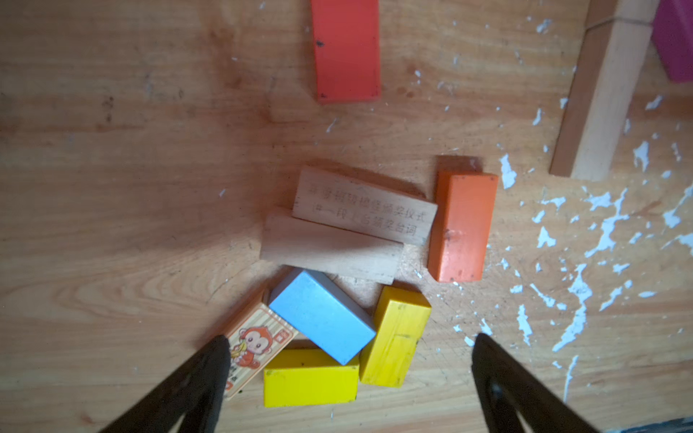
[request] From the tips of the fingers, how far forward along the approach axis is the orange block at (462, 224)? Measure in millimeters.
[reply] 56 mm
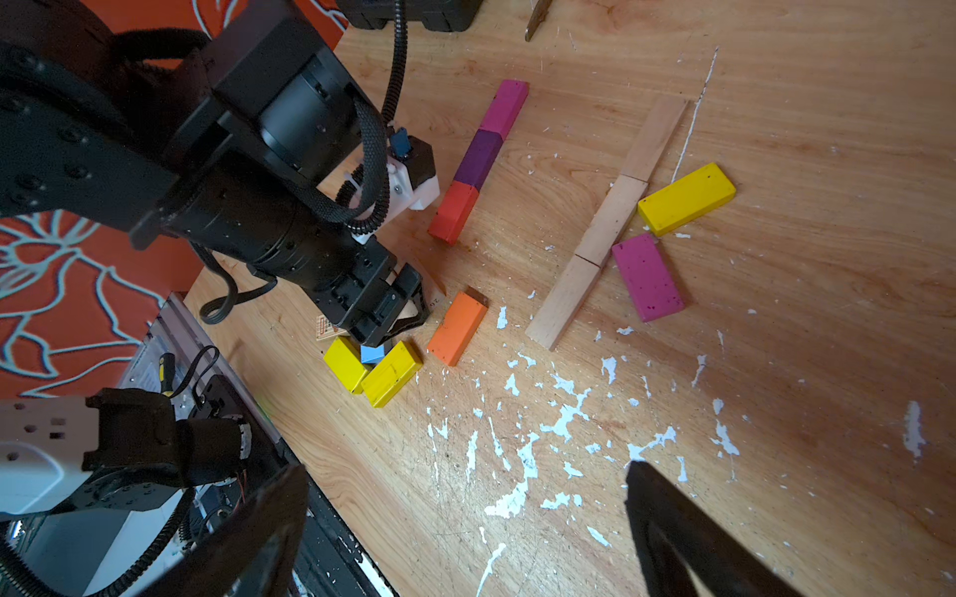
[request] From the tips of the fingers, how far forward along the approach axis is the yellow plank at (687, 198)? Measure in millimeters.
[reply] 203 mm
